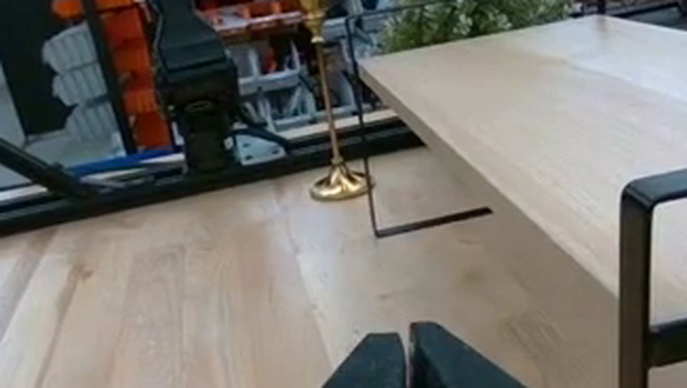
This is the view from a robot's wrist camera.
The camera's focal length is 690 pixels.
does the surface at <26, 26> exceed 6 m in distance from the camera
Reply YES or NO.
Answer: NO
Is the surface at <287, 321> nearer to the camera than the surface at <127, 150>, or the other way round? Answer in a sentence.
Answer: The surface at <287, 321> is in front.
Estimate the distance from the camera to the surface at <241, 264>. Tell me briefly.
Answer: About 0.573 m.
